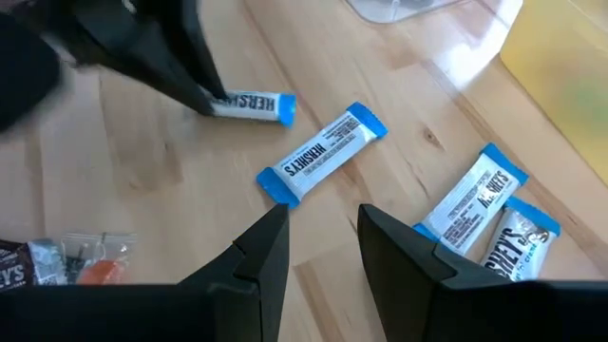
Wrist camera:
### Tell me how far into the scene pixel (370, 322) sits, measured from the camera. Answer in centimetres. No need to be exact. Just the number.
17

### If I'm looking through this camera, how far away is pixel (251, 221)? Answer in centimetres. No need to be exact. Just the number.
19

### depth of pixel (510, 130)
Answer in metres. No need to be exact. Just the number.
0.23

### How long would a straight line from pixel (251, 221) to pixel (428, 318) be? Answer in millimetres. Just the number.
141

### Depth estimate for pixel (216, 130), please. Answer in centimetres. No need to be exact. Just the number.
22

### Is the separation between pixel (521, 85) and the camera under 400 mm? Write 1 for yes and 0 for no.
1

